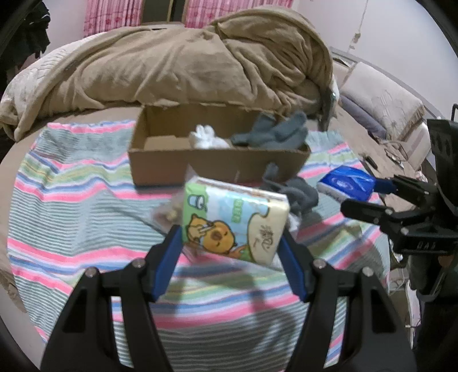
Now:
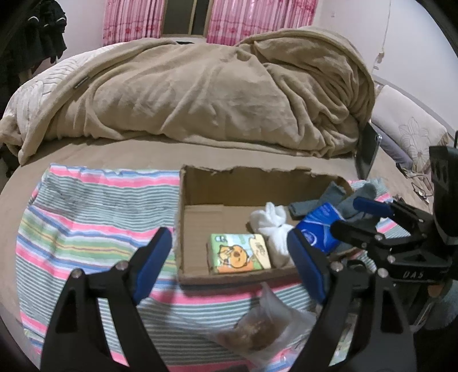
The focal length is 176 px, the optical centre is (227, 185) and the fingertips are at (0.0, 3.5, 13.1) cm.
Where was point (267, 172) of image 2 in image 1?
[205, 106]
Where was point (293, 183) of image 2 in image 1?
[230, 117]
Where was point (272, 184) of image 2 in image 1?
[212, 118]
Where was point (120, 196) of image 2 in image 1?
[100, 139]
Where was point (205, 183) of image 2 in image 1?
[160, 117]
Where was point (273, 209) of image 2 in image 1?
[202, 130]
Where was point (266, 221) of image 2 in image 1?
[198, 138]
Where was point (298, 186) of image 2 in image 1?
[236, 120]
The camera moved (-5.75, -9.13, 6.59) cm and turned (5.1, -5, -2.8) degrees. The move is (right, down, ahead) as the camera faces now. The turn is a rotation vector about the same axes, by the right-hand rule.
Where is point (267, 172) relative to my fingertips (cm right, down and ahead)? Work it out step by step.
Same point in image 1: (205, 106)
Lens distortion: too large to triangulate
Estimated depth ≈ 22.1 cm
Right of the camera = (x - centre x) · depth / focal length = (267 - 227) · 22.1 / 176 = 5.0 cm
Down from the camera = (y - centre y) · depth / focal length = (172 - 185) · 22.1 / 176 = -1.6 cm
From the fingertips = (right, down, depth) - fingertips = (5.0, -1.6, 22.1) - (0.0, 3.5, 13.1) = (5.0, -5.1, 9.0) cm
Would closing now pinch that exact spot? no
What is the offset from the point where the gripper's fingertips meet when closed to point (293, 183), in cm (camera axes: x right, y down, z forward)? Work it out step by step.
Same point in image 1: (230, 117)
Lens distortion: too large to triangulate
Estimated depth ≈ 23.8 cm
Right of the camera ≈ 9.4 cm
Down from the camera ≈ -0.3 cm
From the fingertips = (right, down, depth) - fingertips = (9.4, -0.3, 23.8) - (0.0, 3.5, 13.1) = (9.4, -3.8, 10.7) cm
Would closing now pinch that exact spot? no
